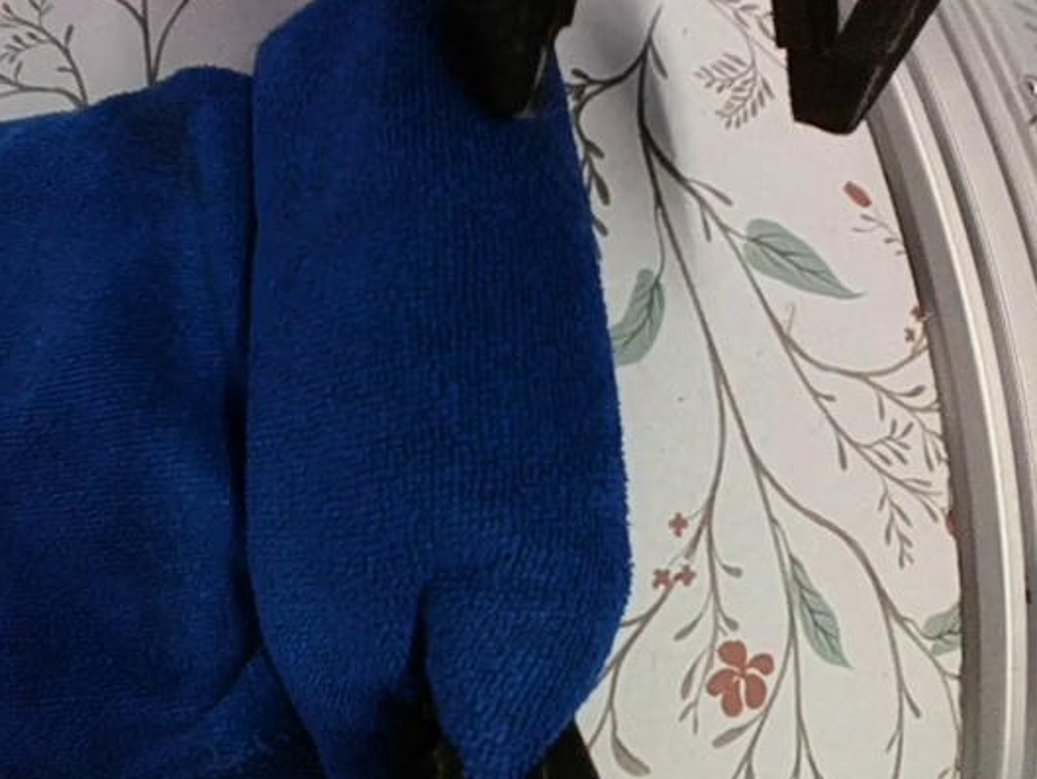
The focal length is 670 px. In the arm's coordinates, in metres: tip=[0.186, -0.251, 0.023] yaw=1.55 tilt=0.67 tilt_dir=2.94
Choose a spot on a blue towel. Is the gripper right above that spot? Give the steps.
Blue towel: pixel (185, 336)
Spot straight below the gripper: (493, 714)
Offset right in the picture: about -0.053 m
Offset up in the picture: about 0.061 m
Picture right, in the arm's axes = (cos(yaw), sin(yaw)) = (cos(1.55), sin(1.55)) = (0.021, 1.000)
Picture up, in the arm's axes = (-sin(yaw), cos(yaw)) = (-1.000, 0.021)
Move = offset right * picture right + offset up * picture up = -0.053 * (0.021, 1.000) + 0.061 * (-1.000, 0.021) = (-0.062, -0.052) m
Target = tip + move = (0.186, -0.251) + (-0.062, -0.052) = (0.124, -0.303) m
Length of the move = sqrt((-0.062)^2 + (-0.052)^2) = 0.081 m
Lined up (within 0.02 m)? 0.081 >= 0.02, so no
